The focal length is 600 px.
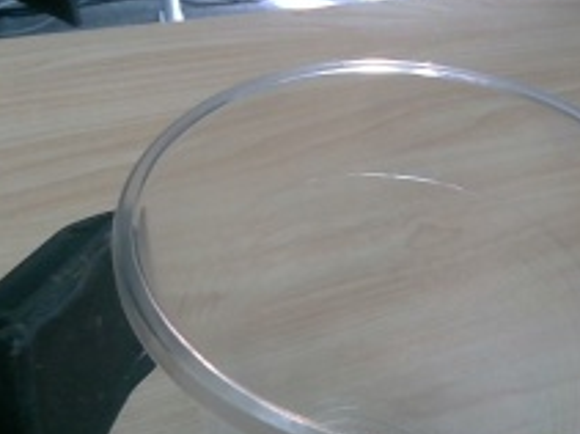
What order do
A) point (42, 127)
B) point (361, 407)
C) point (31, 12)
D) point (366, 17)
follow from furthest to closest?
point (31, 12), point (366, 17), point (42, 127), point (361, 407)

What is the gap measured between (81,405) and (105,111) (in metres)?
0.202

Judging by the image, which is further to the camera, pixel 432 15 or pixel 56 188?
pixel 432 15

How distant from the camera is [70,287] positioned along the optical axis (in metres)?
0.076

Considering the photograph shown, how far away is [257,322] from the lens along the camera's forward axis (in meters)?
0.173

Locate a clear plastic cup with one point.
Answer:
(410, 432)

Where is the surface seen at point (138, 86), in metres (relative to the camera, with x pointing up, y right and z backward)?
(0.059, -0.067, -0.275)

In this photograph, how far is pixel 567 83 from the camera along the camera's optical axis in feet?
0.925

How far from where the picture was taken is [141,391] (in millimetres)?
156

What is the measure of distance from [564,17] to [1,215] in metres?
0.312

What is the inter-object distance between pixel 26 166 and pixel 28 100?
49 mm

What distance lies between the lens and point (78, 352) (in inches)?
3.00

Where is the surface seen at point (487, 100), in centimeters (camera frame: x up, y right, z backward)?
(2.4, 4.1, -12.0)

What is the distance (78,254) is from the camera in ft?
0.273

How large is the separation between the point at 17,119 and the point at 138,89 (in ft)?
0.169

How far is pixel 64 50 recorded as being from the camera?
0.301m

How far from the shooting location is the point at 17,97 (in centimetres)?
26.8

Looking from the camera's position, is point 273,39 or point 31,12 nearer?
point 273,39
